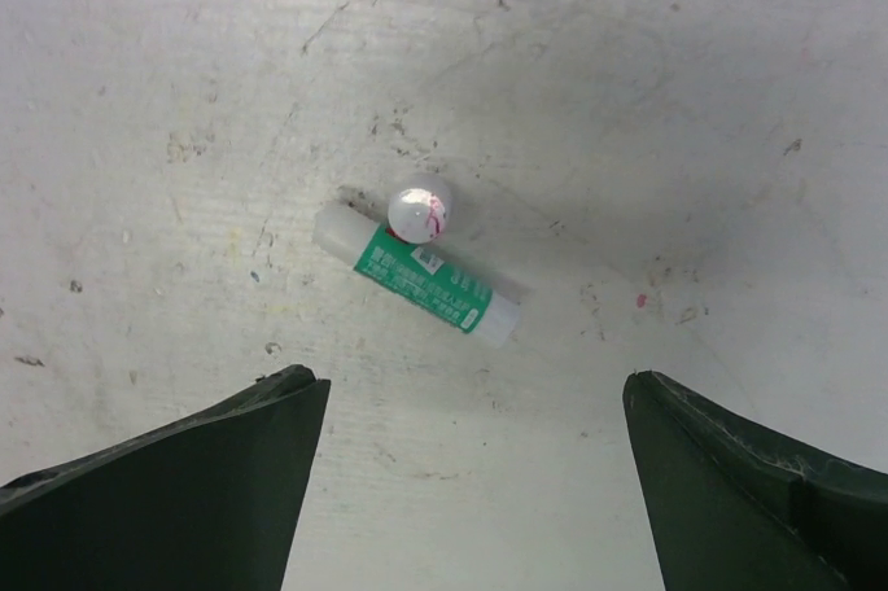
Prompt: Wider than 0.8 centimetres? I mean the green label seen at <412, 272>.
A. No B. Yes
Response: B

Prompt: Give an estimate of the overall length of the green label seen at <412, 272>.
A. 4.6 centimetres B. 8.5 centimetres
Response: A

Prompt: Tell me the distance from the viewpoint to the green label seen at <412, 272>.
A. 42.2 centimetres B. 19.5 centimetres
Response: B

